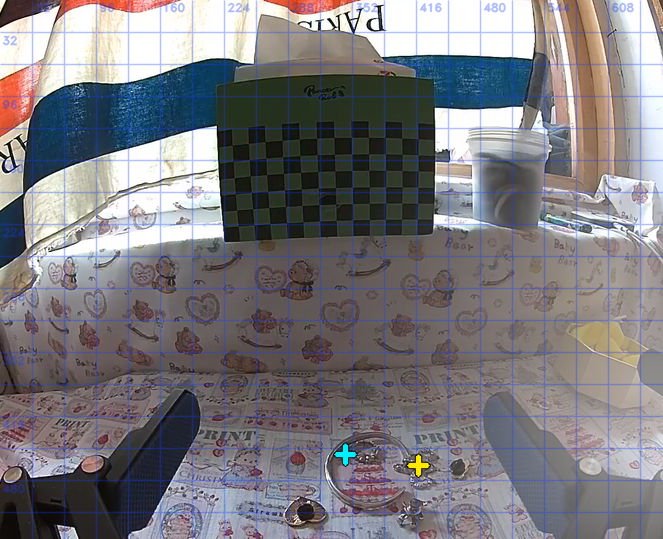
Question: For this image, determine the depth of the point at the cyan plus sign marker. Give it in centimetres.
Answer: 21.4 centimetres.

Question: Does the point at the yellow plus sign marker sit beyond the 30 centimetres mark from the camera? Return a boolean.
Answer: False

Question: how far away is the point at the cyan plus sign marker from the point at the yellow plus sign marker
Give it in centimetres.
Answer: 5.3 centimetres.

